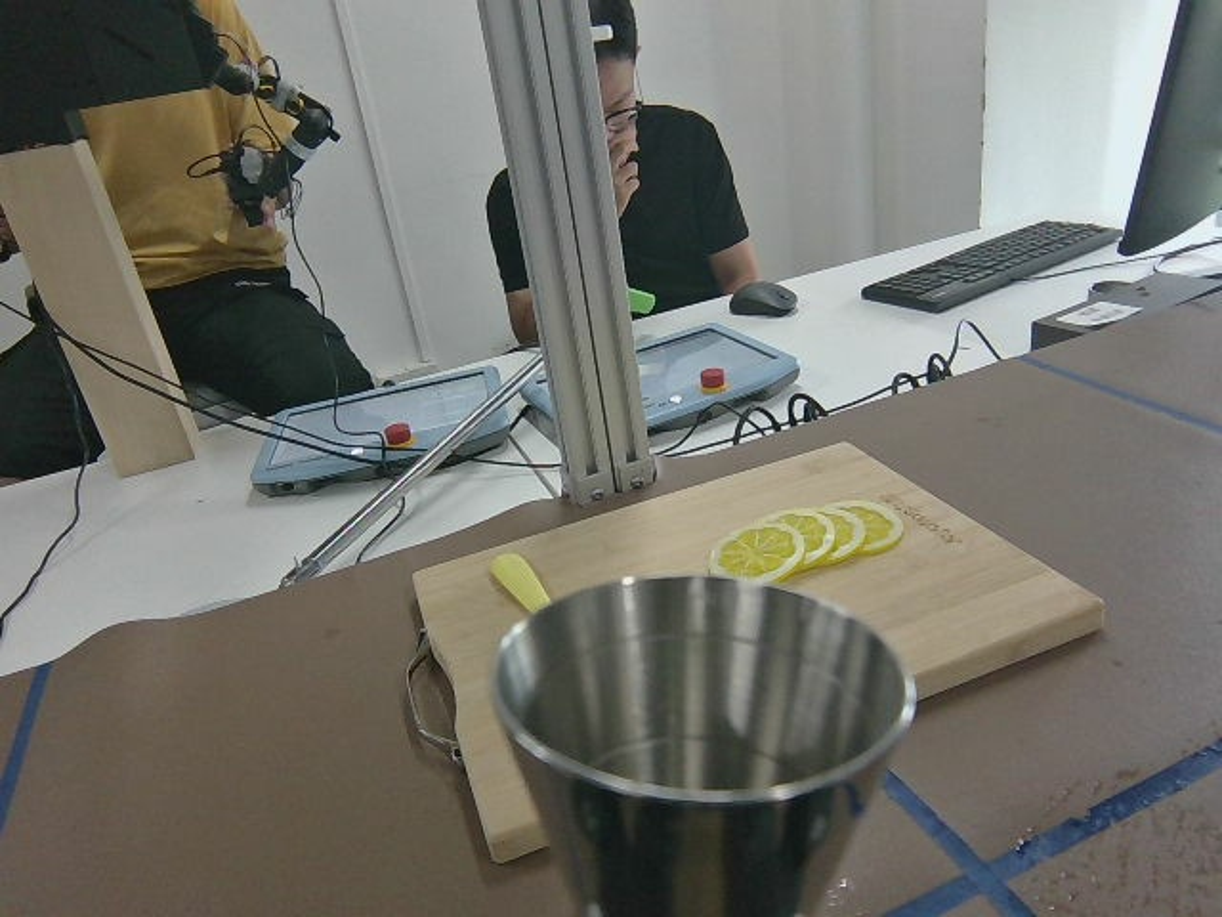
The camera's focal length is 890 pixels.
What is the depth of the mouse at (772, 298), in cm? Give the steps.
True size ≈ 9.4 cm
Edges: (732, 298), (795, 298)
Apparent size = 795 - 732 = 63 px
Distance = focal length * true size / apparent size = 890 * 9.4 / 63 = 132.8 cm
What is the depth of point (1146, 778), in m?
0.375
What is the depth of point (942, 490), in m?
0.610
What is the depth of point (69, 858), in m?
0.422
